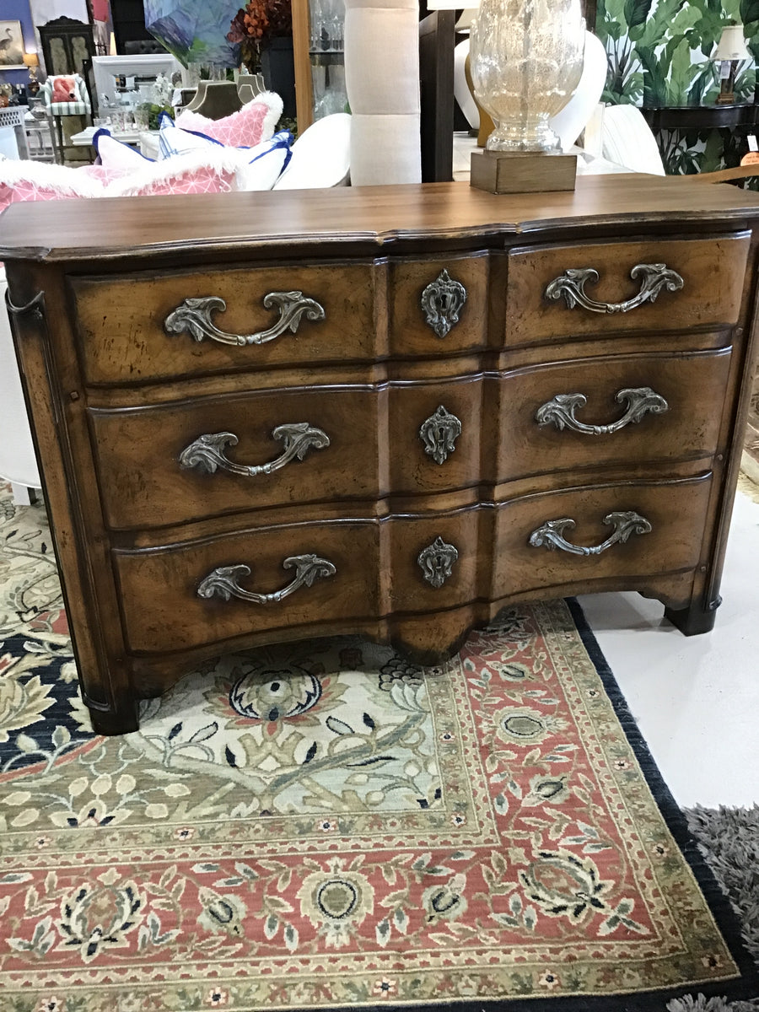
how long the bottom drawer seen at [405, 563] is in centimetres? Around 105 cm.
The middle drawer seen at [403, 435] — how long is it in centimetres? Around 107 cm.
